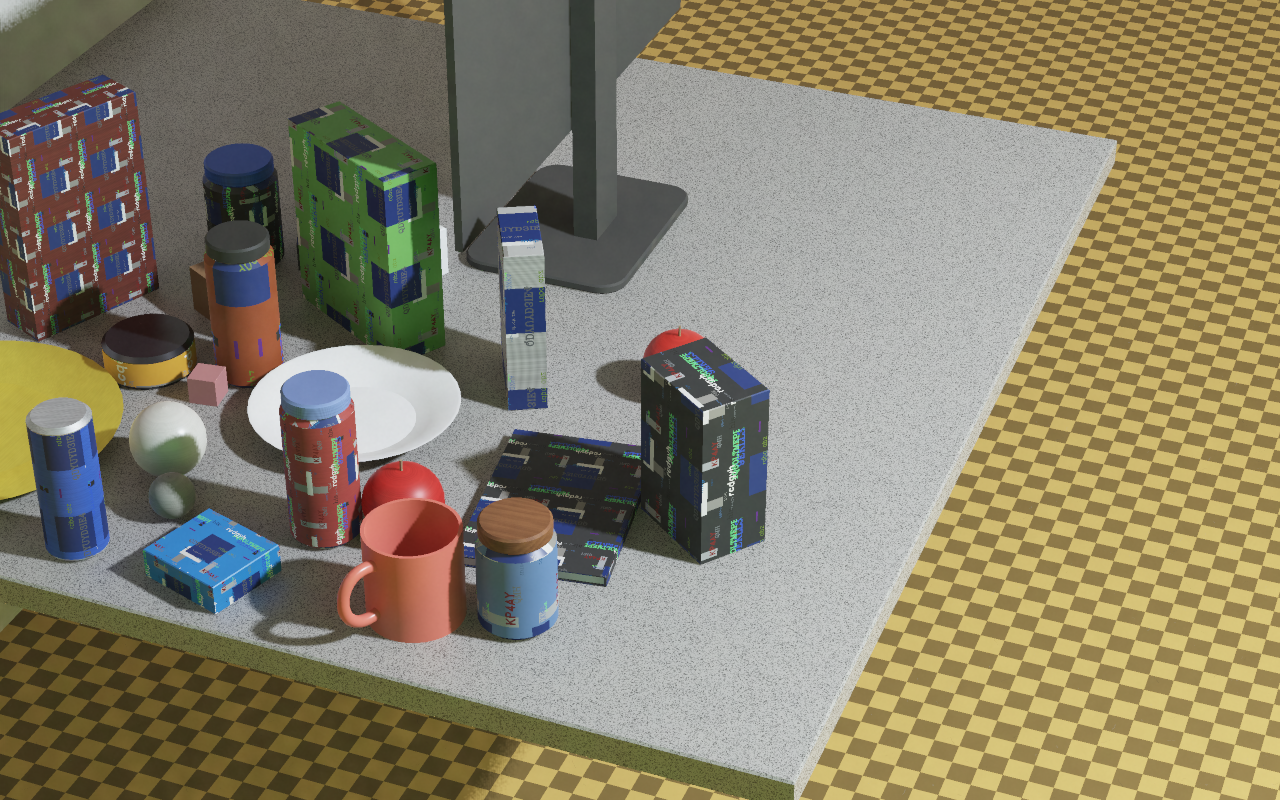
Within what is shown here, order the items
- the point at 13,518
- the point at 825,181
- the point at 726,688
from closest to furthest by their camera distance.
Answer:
the point at 726,688 < the point at 13,518 < the point at 825,181

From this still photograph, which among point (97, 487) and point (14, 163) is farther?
point (14, 163)

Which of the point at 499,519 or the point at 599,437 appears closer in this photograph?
the point at 499,519

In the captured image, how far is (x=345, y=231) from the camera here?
2.339 metres

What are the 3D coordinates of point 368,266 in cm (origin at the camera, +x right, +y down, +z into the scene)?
(-25.0, -12.3, 232.8)

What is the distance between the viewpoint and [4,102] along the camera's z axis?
2.783 metres

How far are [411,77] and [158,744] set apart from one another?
802mm

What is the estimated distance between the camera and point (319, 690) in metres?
2.911

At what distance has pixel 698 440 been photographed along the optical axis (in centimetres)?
203.8

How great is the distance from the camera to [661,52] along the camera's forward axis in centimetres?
431.6

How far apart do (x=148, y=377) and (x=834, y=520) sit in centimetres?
64.6

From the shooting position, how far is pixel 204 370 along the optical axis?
90.56 inches

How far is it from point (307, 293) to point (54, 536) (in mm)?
449

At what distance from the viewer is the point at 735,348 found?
93.79 inches

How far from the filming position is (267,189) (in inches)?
96.52

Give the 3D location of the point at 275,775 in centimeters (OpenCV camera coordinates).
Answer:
(-40.2, 41.4, 279.0)

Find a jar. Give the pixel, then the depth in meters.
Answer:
[243,301], 2.267 meters

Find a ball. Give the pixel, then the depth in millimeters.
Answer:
(167, 438), 2163 millimeters

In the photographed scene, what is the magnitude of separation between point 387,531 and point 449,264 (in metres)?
0.529
